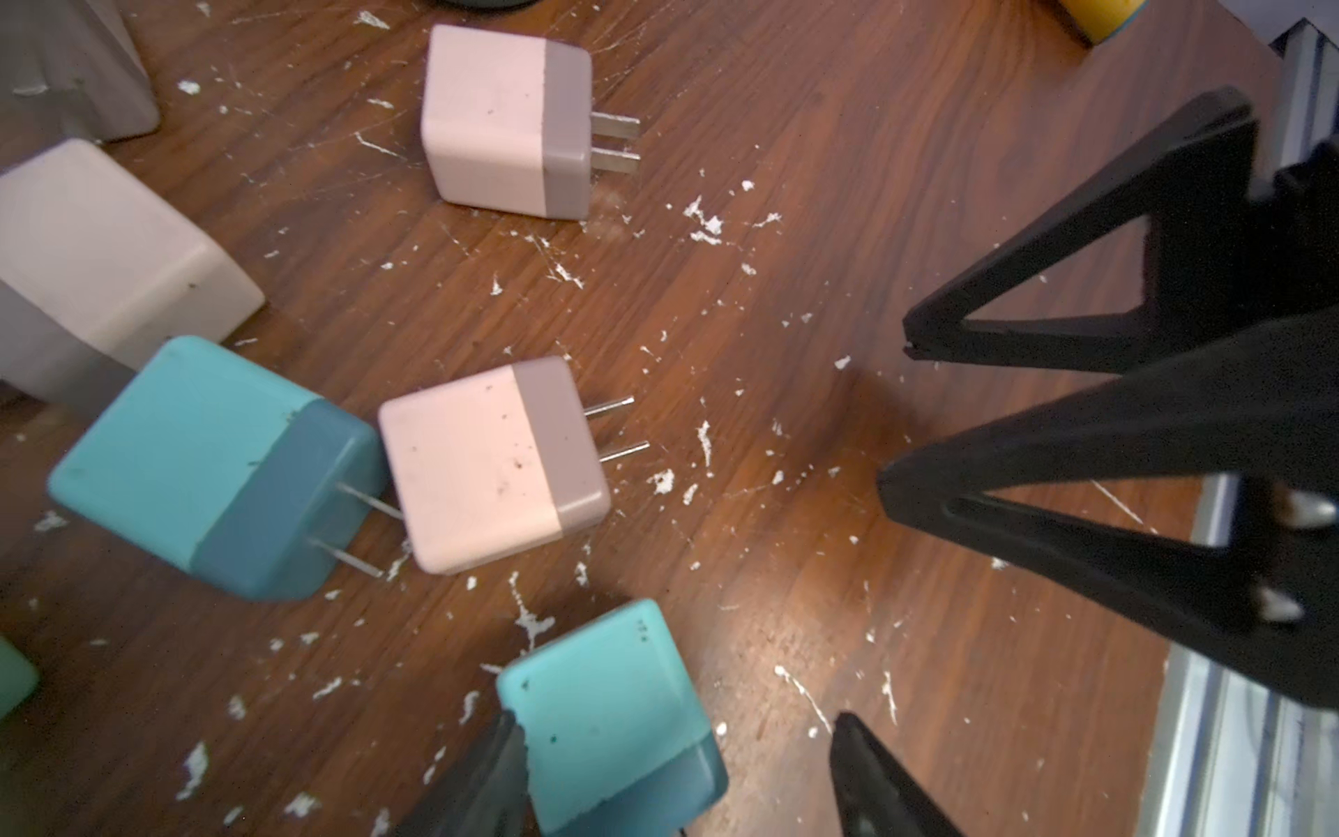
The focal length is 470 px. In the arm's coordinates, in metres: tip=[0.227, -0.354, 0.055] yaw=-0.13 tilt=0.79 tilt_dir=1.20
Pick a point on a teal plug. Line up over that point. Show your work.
Teal plug: at (609, 717)
Where the gripper would land: (660, 711)
Gap right in the image ≈ -0.012 m
Gap up in the image ≈ -0.001 m
Image right, in the arm's axes = (cos(yaw), sin(yaw)) = (cos(-0.13), sin(-0.13)) = (0.992, -0.130)
Image up, in the arm's axes = (-sin(yaw), cos(yaw)) = (0.130, 0.992)
Move = gap right × image right + gap up × image up = -0.012 × (0.992, -0.130) + (-0.001) × (0.130, 0.992) = (-0.012, 0.001) m
Goal = tip + move = (0.227, -0.354) + (-0.012, 0.001) = (0.215, -0.353) m
Distance to move = √((-0.012)² + 0.001²) = 0.012 m
Lined up before moving (within 0.02 m)? 0.012 < 0.02, so yes
